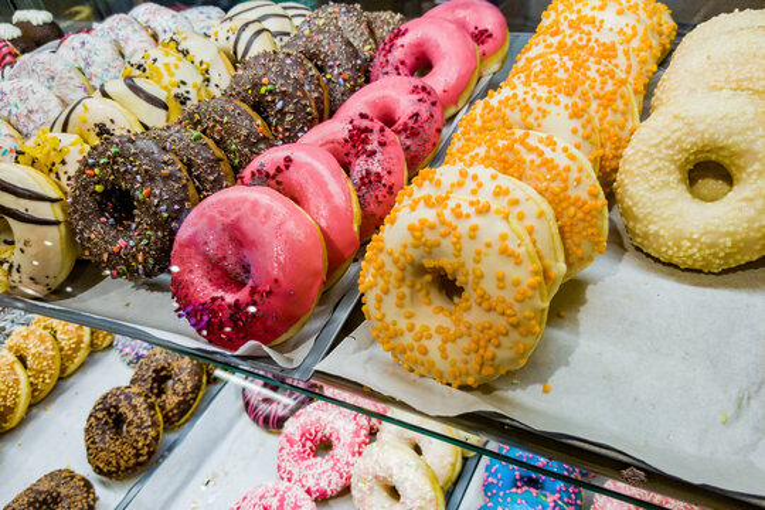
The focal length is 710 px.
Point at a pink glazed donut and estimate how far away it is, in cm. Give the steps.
Position in the image: (247, 267)
Endpoints: (225, 347), (268, 189)
Size in pixels = √((268 - 225)² + (347 - 189)²) = 164 px
Real size ≈ 8.7 cm
Distance from the camera = focal length × real size / size in pixels = 710 × 8.7 / 164 = 37.7 cm
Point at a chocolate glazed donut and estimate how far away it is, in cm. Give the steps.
Position in the image: (129, 206)
Endpoints: (126, 278), (133, 135)
Size in pixels = √((133 - 126)² + (278 - 135)²) = 143 px
Real size ≈ 8.5 cm
Distance from the camera = focal length × real size / size in pixels = 710 × 8.5 / 143 = 42.2 cm
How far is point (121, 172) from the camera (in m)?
0.414
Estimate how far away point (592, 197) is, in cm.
35.2
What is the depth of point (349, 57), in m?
0.520
